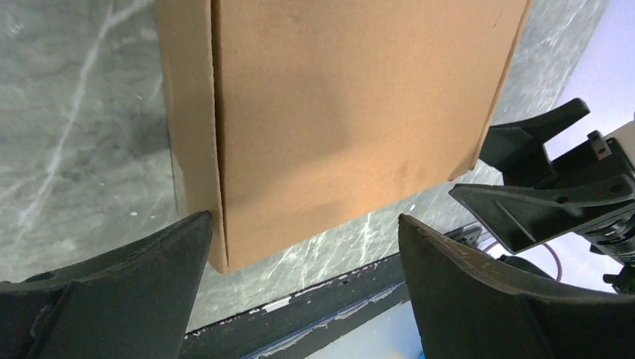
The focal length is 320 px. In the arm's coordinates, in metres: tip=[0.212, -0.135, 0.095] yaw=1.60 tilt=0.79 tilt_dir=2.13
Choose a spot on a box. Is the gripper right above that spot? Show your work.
Box: at (332, 93)
Where the gripper would land: (279, 201)
Offset right in the image ≈ 0.031 m
Offset up in the image ≈ 0.049 m
Image right, in the arm's axes = (cos(yaw), sin(yaw)) = (cos(1.60), sin(1.60)) = (-0.029, 1.000)
Image up, in the arm's axes = (-sin(yaw), cos(yaw)) = (-1.000, -0.029)
Move = offset right × image right + offset up × image up = 0.031 × (-0.029, 1.000) + 0.049 × (-1.000, -0.029) = (-0.050, 0.030) m
New position = tip + move = (0.212, -0.135) + (-0.050, 0.030) = (0.162, -0.105) m
Distance to move = √((-0.050)² + 0.030²) = 0.058 m
Lined up (within 0.02 m)? 0.058 ≥ 0.02, so no
